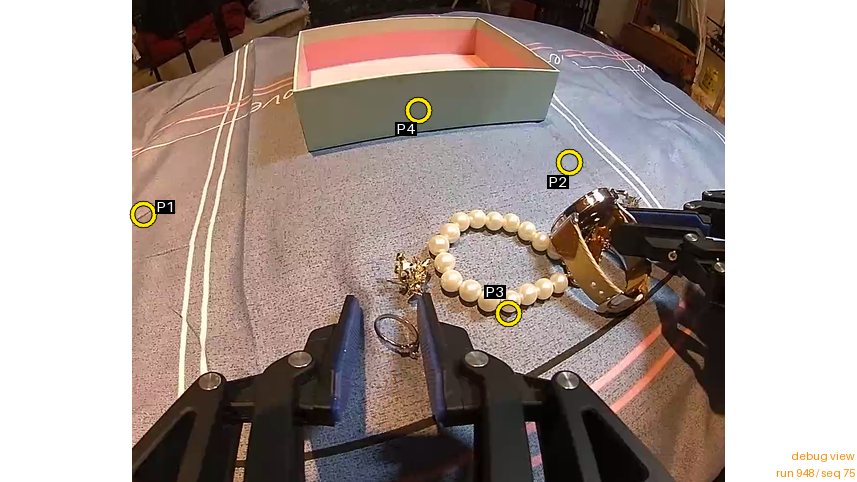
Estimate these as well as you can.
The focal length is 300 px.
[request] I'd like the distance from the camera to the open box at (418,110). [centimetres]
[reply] 19.6 cm
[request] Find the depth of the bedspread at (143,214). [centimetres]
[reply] 15.6 cm
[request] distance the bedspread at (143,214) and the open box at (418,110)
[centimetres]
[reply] 23.0 cm
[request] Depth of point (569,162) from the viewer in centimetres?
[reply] 20.7 cm
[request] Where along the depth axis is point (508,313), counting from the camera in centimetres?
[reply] 13.1 cm
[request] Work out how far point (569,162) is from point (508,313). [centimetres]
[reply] 13.8 cm
